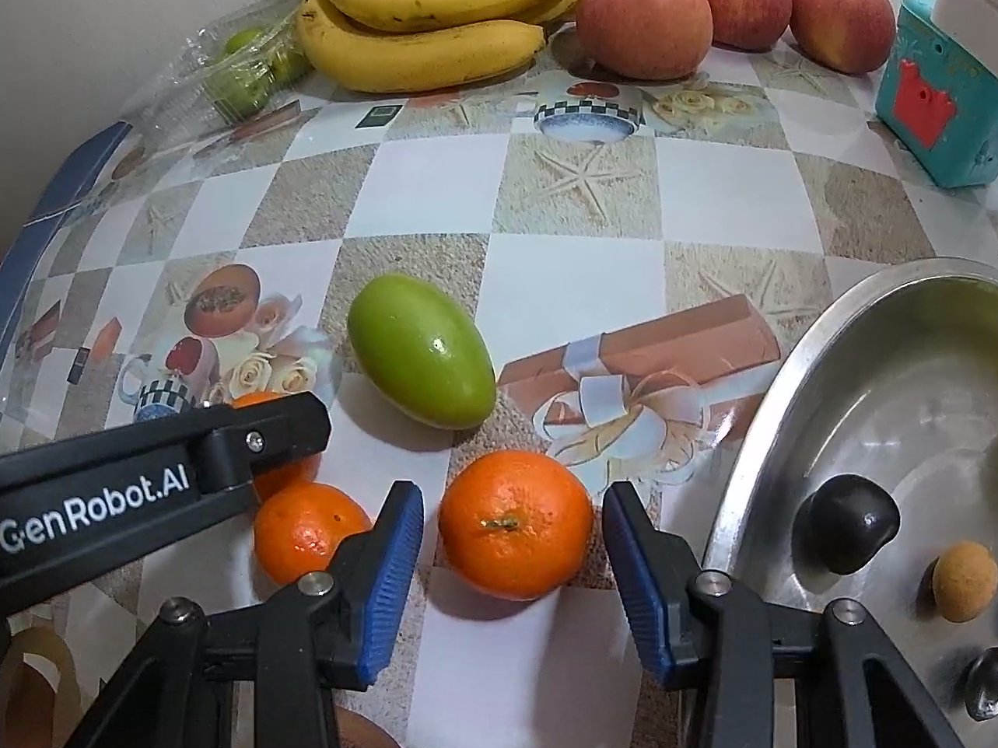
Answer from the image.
The physical width of the green fruit at (417, 344) comes out to 33 millimetres.
The straight-line distance between the steel bowl at (880, 365) and the green fruit at (417, 344) is 147 millimetres.
The longest measurement of the green fruit at (417, 344) is around 55 millimetres.
Relative to the camera, the green fruit at (417, 344) sits at a depth of 131 millimetres.
